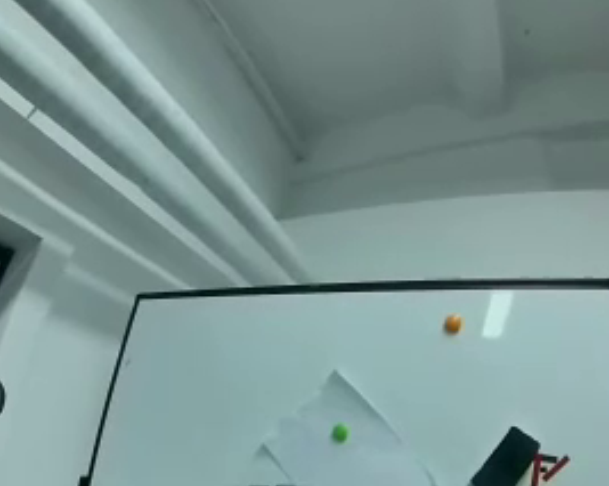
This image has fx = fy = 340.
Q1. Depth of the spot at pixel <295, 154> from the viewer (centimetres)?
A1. roughly 235.8 centimetres

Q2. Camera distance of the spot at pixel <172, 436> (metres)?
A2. roughly 0.674 metres

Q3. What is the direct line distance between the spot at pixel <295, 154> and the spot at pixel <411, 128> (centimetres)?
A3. roughly 76.7 centimetres

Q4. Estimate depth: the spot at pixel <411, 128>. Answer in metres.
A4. roughly 2.146 metres

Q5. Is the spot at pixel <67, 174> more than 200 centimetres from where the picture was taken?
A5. no

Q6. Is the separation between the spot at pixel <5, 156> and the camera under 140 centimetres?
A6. yes

